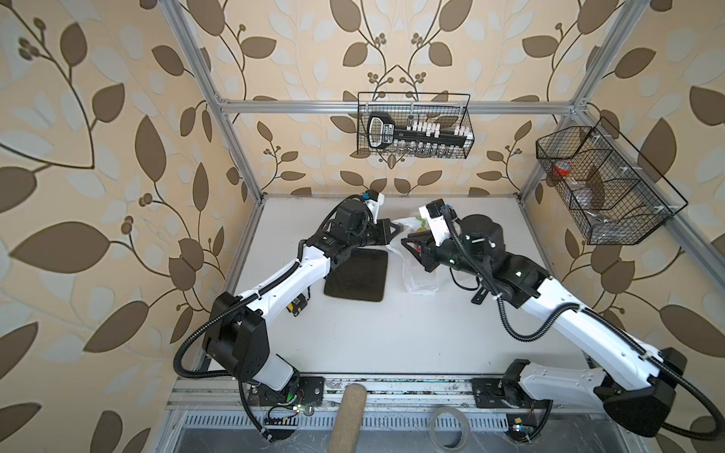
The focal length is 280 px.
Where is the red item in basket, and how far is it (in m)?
(561, 168), 0.895 m
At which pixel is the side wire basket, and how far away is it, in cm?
(617, 197), 73.8 cm
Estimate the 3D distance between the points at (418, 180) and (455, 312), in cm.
57.1
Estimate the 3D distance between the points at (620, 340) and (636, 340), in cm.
3.0
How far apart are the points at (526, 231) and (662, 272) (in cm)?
46.9
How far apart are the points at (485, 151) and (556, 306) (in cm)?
78.1
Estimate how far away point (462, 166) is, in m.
1.146
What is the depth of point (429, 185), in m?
1.229
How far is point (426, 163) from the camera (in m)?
1.140
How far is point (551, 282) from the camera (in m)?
0.472
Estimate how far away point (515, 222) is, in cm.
117.0
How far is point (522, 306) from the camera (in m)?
0.478
